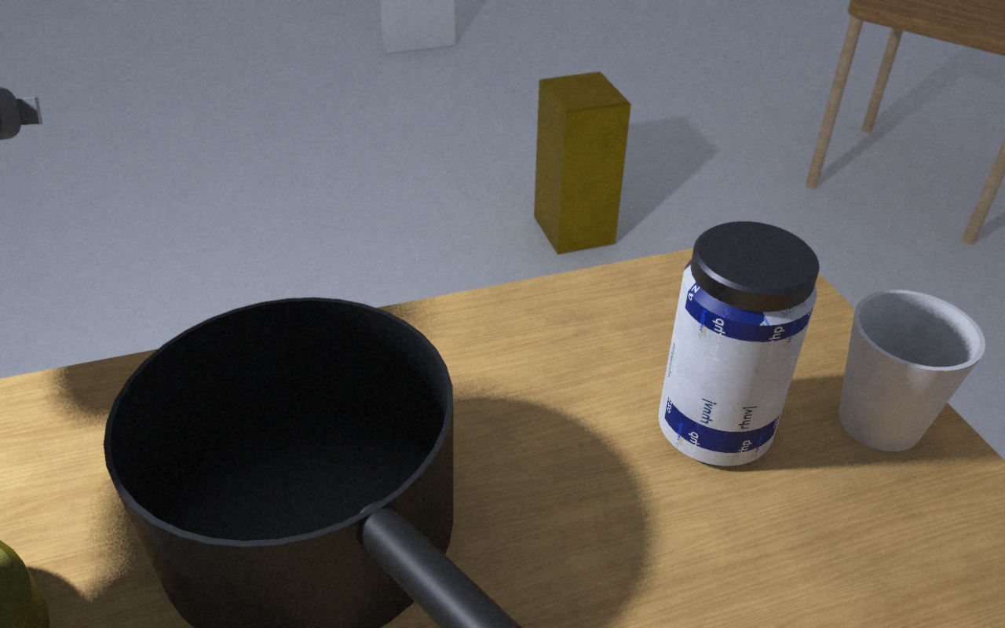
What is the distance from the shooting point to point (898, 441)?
0.532 meters

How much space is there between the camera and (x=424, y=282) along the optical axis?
1.860 metres

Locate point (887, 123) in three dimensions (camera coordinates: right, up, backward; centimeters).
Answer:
(108.2, 53.5, -243.9)

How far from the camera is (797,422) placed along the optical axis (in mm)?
558

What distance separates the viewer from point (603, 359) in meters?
0.601

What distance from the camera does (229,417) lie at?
52.5 cm

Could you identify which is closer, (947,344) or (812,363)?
(947,344)

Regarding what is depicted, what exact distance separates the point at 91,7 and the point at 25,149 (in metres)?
1.026

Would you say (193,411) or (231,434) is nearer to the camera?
(193,411)

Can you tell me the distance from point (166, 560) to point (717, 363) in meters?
0.296

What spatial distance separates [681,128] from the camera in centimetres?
240.6

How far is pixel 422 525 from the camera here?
425mm

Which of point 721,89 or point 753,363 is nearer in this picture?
point 753,363

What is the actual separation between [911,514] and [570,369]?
0.738 ft

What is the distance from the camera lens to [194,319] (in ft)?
5.770

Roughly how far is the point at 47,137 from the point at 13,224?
16.60 inches

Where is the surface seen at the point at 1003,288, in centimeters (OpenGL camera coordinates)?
(107.4, 5.5, -186.2)
